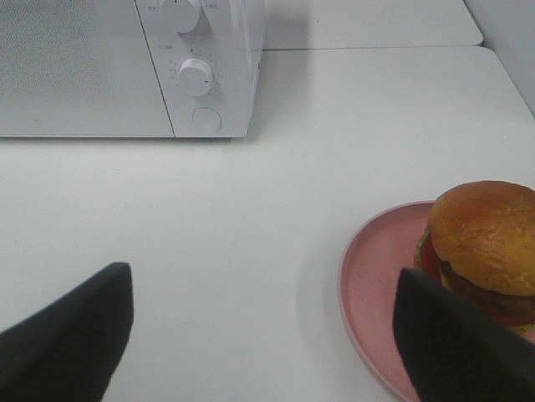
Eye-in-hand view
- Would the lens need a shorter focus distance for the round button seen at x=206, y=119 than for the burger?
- no
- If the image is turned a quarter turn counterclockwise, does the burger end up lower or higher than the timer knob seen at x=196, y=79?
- higher
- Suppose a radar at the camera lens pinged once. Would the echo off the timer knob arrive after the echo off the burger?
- yes
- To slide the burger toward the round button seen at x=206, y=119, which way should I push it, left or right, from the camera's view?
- left
